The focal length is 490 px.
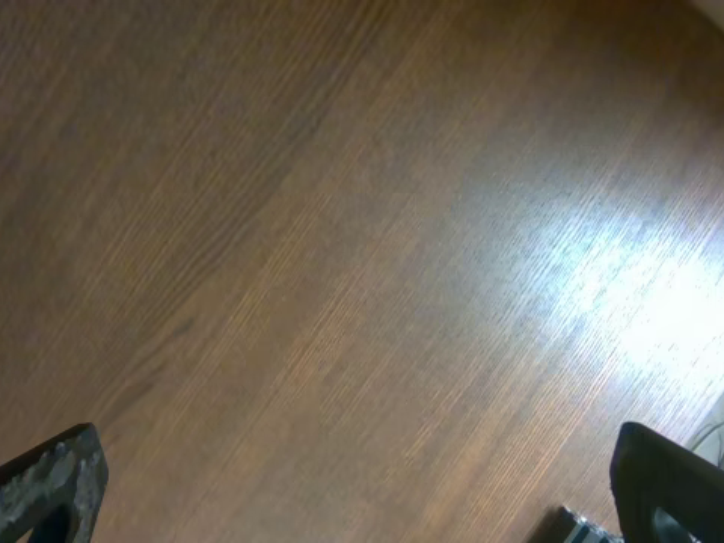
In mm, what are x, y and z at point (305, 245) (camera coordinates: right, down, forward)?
(-39, -18, 336)

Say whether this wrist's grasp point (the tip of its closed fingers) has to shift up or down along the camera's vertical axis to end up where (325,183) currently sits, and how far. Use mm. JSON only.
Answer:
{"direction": "up", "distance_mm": 94}

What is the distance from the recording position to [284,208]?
0.331 m

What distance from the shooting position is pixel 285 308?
0.340 meters

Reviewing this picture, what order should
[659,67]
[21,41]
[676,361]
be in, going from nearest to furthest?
[21,41] → [659,67] → [676,361]

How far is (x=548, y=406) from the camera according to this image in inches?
14.72

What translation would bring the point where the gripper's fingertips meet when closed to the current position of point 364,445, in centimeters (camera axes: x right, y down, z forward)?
(0.2, 9.4, 26.5)

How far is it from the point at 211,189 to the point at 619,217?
29.3 cm

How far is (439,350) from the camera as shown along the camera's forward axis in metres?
0.358

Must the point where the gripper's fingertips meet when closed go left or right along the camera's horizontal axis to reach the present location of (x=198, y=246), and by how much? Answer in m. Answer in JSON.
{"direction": "left", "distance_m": 0.109}

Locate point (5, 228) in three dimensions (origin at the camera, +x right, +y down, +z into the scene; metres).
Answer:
(-0.229, -0.028, 0.312)

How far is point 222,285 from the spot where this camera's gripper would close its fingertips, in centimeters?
25.7

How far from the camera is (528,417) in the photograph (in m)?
0.373

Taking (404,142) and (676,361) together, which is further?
(676,361)

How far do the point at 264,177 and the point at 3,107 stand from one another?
0.166m

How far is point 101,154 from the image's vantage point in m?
0.313

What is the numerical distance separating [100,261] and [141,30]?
15.0 cm

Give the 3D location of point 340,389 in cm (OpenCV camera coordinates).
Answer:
(-1.6, 8.5, 35.2)

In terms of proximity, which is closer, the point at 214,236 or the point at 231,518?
the point at 214,236

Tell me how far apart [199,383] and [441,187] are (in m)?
0.216

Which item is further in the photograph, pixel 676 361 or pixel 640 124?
pixel 676 361

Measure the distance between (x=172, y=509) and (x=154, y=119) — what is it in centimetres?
27.0

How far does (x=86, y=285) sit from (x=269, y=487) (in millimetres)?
190

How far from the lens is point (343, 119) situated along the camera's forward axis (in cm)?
32.8

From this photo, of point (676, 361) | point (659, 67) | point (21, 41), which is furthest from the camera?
point (676, 361)

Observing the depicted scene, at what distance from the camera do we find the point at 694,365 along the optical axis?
0.384m

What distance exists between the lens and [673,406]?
0.387m
